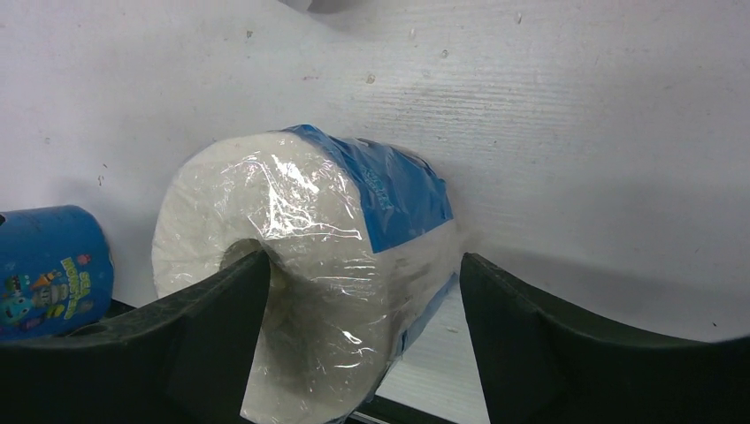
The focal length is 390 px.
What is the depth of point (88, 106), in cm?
32.7
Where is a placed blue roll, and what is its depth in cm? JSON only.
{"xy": [56, 260], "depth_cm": 30.4}
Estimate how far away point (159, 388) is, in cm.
7.1
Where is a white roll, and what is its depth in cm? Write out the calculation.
Position in the image: (310, 196)
Edges: (232, 139), (389, 365)
Size in pixels = sqrt((389 - 232)^2 + (365 - 139)^2) = 275 px
Actual size ≈ 9.2 cm
Distance = focal length * actual size / size in pixels = 390 * 9.2 / 275 = 13.0 cm
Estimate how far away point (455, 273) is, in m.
0.212
